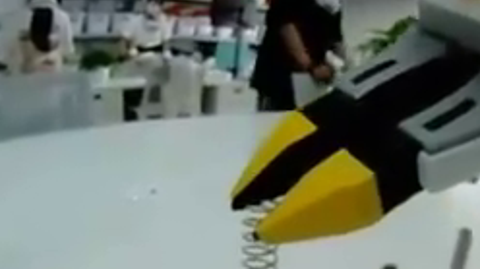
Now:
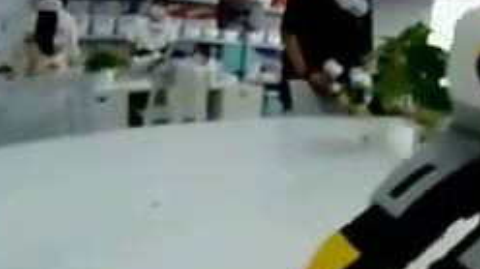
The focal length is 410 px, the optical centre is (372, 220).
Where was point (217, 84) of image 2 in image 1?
[211, 81]
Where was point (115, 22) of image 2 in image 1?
[109, 20]
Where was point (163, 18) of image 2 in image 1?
[158, 16]
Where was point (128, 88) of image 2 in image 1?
[123, 85]
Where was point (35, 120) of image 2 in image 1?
[32, 115]
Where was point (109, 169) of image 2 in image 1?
[105, 159]
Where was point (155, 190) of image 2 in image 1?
[150, 177]
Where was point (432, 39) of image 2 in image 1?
hidden
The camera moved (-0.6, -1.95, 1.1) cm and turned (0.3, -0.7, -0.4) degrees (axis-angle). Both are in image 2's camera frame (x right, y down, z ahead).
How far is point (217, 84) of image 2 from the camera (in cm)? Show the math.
Match in image 1: (211, 81)
Lens distortion: too large to triangulate
Estimated depth ≈ 278.5 cm
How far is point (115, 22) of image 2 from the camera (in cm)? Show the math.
Match in image 1: (109, 20)
Lens distortion: too large to triangulate
Estimated depth ≈ 362.1 cm
